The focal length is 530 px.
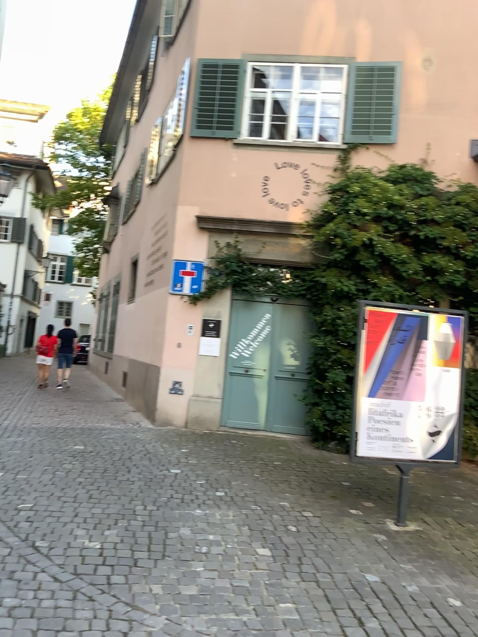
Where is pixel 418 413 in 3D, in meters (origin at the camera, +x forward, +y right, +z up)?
(4.70, 1.60, -0.90)

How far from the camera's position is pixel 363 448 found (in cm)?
463

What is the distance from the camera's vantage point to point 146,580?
10.3 ft

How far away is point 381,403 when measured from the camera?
15.4ft

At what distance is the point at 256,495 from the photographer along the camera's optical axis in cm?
493

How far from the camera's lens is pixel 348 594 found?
3.24 meters

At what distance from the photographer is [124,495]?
455 cm

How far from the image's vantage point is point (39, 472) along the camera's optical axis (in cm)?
488

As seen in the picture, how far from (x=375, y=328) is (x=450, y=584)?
2.06 meters

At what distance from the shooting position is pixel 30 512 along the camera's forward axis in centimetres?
396

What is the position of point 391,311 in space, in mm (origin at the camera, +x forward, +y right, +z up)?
(4762, 1372, 5)

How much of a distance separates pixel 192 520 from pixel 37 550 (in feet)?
3.96

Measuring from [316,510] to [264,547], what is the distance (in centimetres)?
105

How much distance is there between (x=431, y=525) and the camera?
15.0 feet

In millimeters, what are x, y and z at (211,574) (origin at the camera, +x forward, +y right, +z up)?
(3285, -164, -1632)
